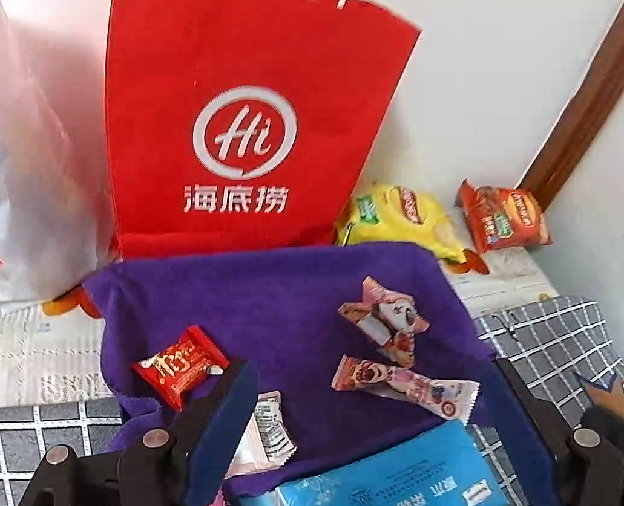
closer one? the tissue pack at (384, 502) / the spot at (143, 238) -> The tissue pack at (384, 502)
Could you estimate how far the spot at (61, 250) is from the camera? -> 27.6cm
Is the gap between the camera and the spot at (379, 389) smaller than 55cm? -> Yes
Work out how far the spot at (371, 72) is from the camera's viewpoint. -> 26.7cm
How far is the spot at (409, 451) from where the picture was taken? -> 22.7cm
